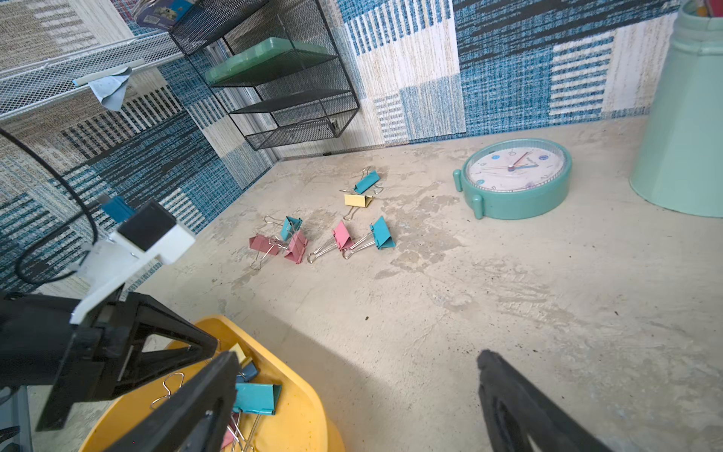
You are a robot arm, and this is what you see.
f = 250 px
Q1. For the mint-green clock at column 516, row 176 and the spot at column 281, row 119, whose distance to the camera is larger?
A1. spot at column 281, row 119

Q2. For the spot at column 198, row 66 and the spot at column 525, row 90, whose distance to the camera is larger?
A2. spot at column 198, row 66

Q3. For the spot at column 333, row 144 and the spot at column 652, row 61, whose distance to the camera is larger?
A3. spot at column 333, row 144

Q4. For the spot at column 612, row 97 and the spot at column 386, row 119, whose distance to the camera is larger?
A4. spot at column 386, row 119

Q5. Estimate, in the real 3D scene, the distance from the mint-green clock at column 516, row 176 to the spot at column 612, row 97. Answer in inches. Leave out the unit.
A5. 9.9

